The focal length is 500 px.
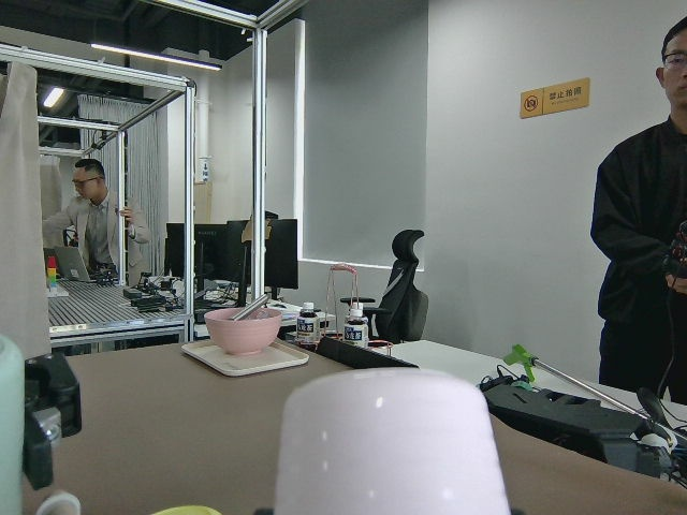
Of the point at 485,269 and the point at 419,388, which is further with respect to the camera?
the point at 485,269

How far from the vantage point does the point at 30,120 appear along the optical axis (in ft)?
5.314

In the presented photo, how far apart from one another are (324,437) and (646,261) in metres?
1.459

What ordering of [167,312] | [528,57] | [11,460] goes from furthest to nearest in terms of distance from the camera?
[528,57], [167,312], [11,460]

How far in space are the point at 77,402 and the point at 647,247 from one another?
143.8 centimetres

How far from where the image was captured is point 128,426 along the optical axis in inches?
30.90

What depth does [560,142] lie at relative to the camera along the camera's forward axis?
8.893ft

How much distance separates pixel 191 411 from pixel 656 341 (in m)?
1.286

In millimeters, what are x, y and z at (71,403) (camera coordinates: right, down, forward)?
(-143, 77, 259)

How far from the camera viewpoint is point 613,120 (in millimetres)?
2494

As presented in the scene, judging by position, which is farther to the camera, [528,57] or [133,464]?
[528,57]

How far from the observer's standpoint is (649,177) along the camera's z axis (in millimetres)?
1385

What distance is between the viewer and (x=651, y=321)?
4.660 feet

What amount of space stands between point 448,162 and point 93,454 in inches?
117.48

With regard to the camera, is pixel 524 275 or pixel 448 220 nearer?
pixel 524 275

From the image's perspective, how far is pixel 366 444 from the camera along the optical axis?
0.361 feet

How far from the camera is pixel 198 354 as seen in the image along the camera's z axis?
122.8cm

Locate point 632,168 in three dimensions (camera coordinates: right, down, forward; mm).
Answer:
(820, -248, 1411)

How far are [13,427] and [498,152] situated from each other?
3.088 m

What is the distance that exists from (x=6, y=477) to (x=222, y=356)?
1.015 m

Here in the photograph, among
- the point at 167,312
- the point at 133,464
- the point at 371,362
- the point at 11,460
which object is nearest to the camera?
the point at 11,460

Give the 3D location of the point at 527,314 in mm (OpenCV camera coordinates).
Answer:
(1064, 344, 2892)

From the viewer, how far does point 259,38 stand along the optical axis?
1.447m
